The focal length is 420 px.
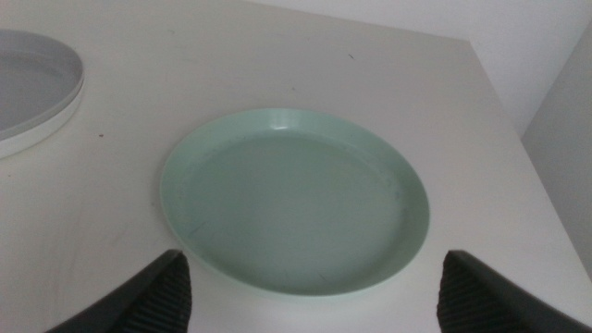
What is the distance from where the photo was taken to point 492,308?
9.1 centimetres

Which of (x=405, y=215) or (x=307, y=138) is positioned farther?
(x=307, y=138)

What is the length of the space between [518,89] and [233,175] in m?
0.527

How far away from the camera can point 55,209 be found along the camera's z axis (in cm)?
27.9

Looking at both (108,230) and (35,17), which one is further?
(35,17)

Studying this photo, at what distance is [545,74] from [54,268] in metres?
0.675

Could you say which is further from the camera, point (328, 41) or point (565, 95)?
point (565, 95)

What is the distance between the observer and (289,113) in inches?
14.61

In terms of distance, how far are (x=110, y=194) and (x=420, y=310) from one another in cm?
22.2

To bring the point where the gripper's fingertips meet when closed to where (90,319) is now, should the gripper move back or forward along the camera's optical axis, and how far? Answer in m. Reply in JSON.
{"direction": "back", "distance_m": 0.041}

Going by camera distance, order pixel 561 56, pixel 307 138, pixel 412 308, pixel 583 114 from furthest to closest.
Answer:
1. pixel 561 56
2. pixel 583 114
3. pixel 307 138
4. pixel 412 308

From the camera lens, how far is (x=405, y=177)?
336mm

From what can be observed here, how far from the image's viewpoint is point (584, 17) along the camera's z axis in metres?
0.572

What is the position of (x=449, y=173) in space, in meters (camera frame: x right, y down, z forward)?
(0.135, 0.007, 0.371)

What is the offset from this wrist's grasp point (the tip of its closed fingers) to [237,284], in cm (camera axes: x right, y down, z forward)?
(-4.1, 3.8, 12.6)

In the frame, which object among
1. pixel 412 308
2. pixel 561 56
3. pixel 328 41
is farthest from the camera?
pixel 561 56

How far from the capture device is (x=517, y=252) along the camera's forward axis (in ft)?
1.028

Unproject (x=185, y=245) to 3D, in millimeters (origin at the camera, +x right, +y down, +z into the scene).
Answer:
(-68, 49, 259)

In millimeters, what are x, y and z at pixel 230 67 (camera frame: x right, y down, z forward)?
(-69, -103, 443)

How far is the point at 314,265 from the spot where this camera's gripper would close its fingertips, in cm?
16.1

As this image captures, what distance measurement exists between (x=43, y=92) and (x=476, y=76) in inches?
18.57

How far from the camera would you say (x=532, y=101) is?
666 mm

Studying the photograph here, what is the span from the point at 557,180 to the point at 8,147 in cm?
66.0

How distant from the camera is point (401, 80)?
0.482 meters

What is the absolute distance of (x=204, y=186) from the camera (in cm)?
31.2

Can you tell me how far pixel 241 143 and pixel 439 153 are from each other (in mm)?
183

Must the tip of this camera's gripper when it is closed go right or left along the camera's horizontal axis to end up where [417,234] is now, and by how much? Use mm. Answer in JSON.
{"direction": "right", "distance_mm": 78}
